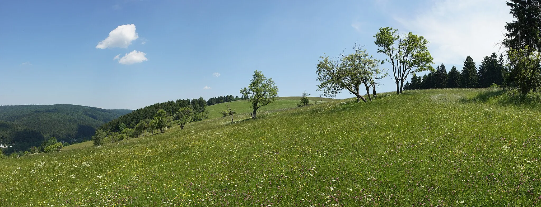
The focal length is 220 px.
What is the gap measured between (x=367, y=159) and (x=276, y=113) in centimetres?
4315

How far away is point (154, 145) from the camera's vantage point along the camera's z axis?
19984 mm

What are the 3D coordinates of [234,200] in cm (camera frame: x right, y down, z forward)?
(-103, 277, 621)

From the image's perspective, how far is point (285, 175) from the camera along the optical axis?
7.36m

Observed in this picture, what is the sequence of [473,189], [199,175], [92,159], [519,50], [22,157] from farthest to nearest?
[22,157] > [519,50] > [92,159] > [199,175] > [473,189]

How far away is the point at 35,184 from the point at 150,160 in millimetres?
5130

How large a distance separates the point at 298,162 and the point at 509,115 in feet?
42.2

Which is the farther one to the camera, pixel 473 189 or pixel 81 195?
pixel 81 195

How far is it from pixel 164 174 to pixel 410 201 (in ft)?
31.1

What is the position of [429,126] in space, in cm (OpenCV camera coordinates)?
(853, 123, 1170)

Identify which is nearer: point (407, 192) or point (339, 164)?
point (407, 192)

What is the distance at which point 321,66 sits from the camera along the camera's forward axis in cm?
3002

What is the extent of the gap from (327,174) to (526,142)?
7.31 meters

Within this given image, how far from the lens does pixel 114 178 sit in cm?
1042

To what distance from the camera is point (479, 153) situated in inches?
290

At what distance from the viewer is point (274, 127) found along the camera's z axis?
19.6 meters

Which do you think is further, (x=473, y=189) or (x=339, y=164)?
(x=339, y=164)

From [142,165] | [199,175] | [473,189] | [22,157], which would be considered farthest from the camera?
[22,157]

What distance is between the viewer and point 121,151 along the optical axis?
19344 mm

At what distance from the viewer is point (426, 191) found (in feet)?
18.2

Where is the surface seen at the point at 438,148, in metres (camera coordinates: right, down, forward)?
(6.32, 1.71, 8.21)

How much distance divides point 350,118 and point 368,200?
13.6 meters

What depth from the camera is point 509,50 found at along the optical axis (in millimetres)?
20547
